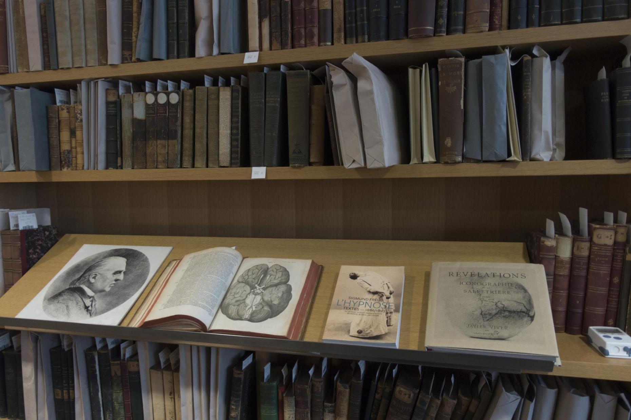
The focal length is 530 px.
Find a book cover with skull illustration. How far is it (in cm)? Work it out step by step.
Pixel: (490, 309)
Endpoints: (429, 300), (551, 318)
Span in pixels = sqrt((551 - 429)**2 + (318 - 300)**2) = 123 px
True span ~ 23.8 cm
Depth = focal length * true span / span in pixels = 530 * 23.8 / 123 = 102.6 cm
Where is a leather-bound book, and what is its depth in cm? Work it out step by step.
Pixel: (598, 275)
Endpoints: (586, 333), (603, 224)
Span in pixels = sqrt((603 - 586)**2 + (333 - 224)**2) = 110 px
True span ~ 21.6 cm
Depth = focal length * true span / span in pixels = 530 * 21.6 / 110 = 104.1 cm
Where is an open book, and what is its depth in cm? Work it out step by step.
Pixel: (232, 294)
Endpoints: (143, 302), (313, 291)
Span in pixels = sqrt((313 - 143)**2 + (302 - 291)**2) = 170 px
True span ~ 36.7 cm
Depth = focal length * true span / span in pixels = 530 * 36.7 / 170 = 114.4 cm
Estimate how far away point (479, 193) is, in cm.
128.0
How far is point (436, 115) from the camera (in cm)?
108.5
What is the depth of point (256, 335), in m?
1.056
